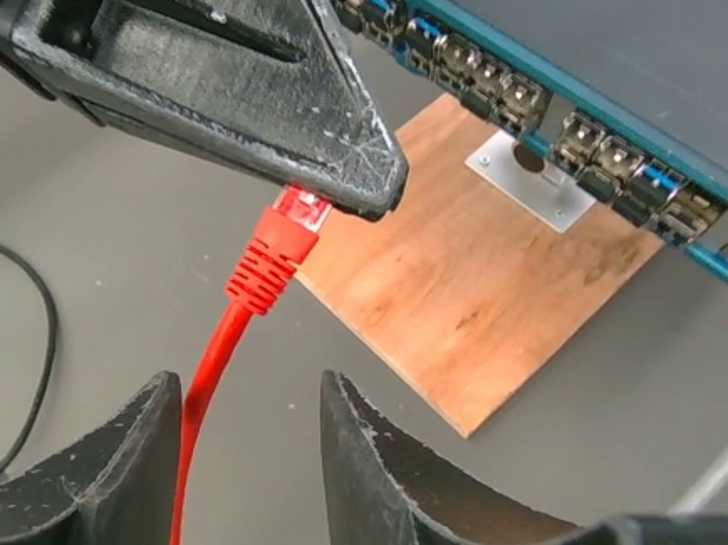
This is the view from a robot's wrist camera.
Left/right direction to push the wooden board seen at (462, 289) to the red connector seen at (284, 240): left.
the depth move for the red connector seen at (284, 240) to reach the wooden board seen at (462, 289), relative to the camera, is farther
